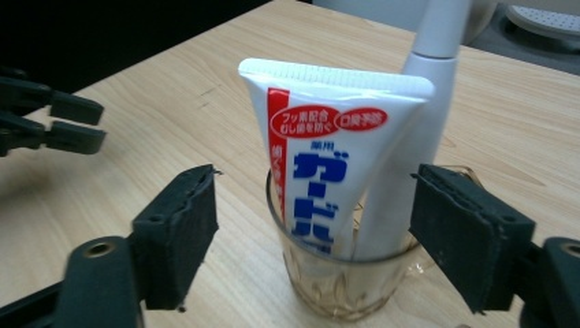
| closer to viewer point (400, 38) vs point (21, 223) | Point (21, 223) |
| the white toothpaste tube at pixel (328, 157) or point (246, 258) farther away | Point (246, 258) |
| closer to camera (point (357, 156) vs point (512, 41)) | Point (357, 156) |
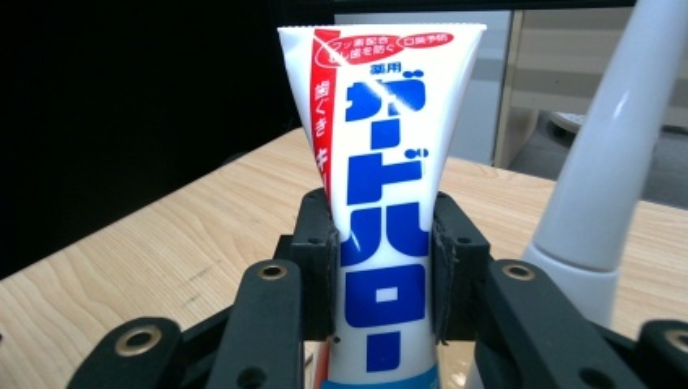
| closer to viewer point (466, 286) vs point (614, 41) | Point (466, 286) |
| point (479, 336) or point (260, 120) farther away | Point (260, 120) |
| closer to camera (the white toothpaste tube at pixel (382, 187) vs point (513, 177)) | The white toothpaste tube at pixel (382, 187) |
